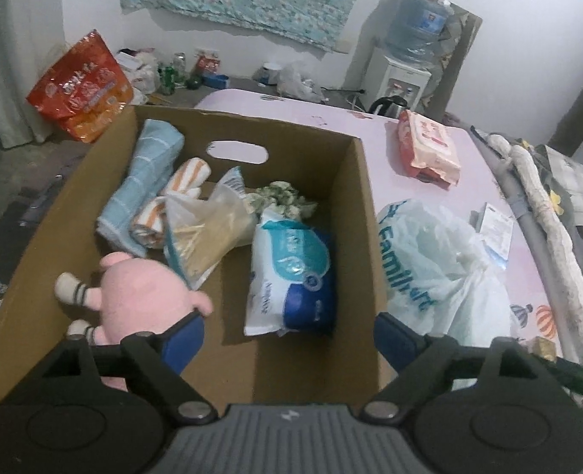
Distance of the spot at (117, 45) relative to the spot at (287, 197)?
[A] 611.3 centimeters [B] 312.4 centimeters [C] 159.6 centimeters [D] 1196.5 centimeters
[C] 159.6 centimeters
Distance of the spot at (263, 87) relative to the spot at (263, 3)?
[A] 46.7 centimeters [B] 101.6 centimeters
[A] 46.7 centimeters
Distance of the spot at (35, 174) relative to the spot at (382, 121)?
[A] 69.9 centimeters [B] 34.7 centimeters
[A] 69.9 centimeters
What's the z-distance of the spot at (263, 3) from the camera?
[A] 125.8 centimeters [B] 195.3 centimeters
[A] 125.8 centimeters
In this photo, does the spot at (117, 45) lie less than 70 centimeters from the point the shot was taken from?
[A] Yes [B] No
[B] No
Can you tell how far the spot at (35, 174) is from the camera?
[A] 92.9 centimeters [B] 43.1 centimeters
[B] 43.1 centimeters
